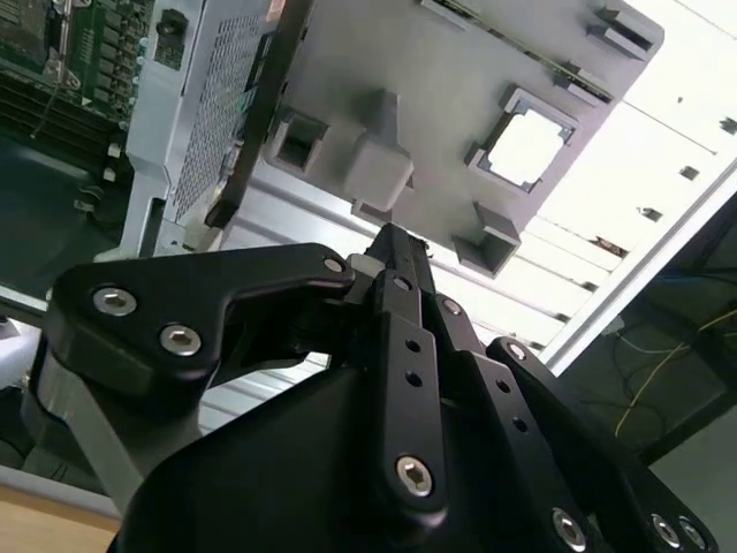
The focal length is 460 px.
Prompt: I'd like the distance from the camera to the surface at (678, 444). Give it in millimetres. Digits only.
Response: 1687

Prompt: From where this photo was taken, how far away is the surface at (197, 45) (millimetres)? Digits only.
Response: 168

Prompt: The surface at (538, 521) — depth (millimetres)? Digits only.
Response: 63

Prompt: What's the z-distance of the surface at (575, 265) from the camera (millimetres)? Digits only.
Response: 403

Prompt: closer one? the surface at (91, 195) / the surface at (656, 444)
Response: surface at (91, 195)

